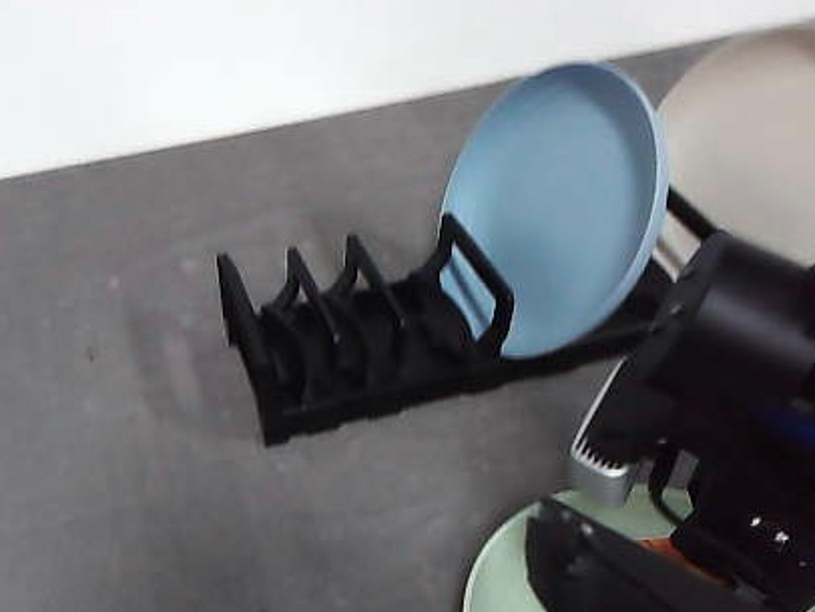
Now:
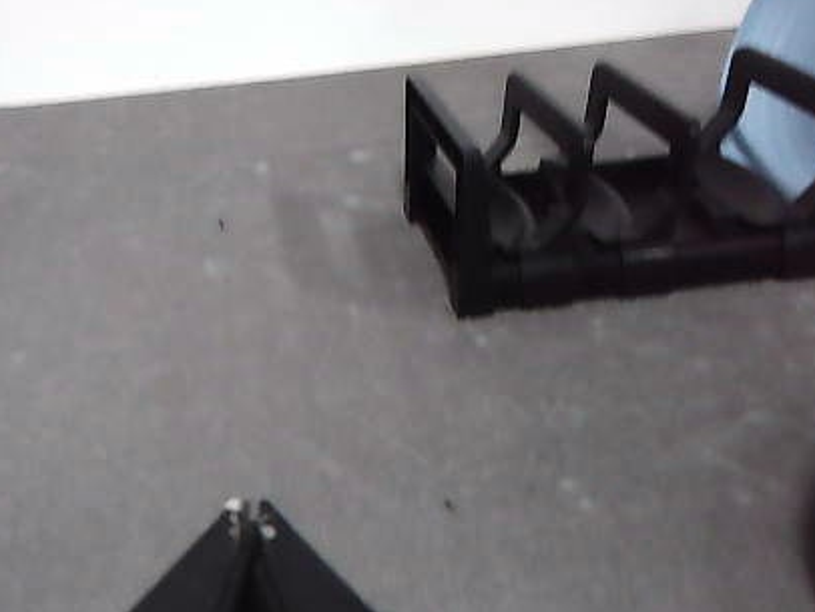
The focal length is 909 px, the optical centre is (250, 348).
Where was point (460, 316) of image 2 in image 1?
[267, 444]
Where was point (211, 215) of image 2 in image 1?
[81, 344]
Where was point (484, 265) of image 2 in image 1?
[277, 407]
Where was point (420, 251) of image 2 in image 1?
[239, 378]
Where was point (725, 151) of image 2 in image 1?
[442, 280]
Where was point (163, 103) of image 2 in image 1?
[19, 194]
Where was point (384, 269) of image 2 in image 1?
[214, 399]
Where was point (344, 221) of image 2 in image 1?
[182, 346]
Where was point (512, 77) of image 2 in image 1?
[291, 252]
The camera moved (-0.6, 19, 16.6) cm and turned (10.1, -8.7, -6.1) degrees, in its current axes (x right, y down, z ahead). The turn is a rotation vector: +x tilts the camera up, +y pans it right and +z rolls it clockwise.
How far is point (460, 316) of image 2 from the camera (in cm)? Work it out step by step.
Same point in image 1: (267, 444)
Lens distortion: small
With the camera's turn undone = (267, 444) rotated by (-10.1, 8.7, 6.1) degrees = (390, 622)
Disparity in y = 622 - 316 = 306 px
Pixels from centre = 622 - 348 = 274 px
Depth = (focal length * move down - pixels from centre * move ahead) / disparity = (909 * 19 - 274 * 16.6) / 306 = (17271 - 4548.4) / 306 = 12722.6 / 306 = 41.6 cm
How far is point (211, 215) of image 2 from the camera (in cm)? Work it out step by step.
Same point in image 1: (81, 344)
Lens distortion: small
With the camera's turn undone = (81, 344) rotated by (-10.1, 8.7, 6.1) degrees = (213, 494)
Disparity in y = 494 - 215 = 279 px
Pixels from centre = 494 - 348 = 146 px
Depth = (focal length * move down - pixels from centre * move ahead) / disparity = (909 * 19 - 146 * 16.6) / 279 = (17271 - 2423.6) / 279 = 14847.4 / 279 = 53.2 cm
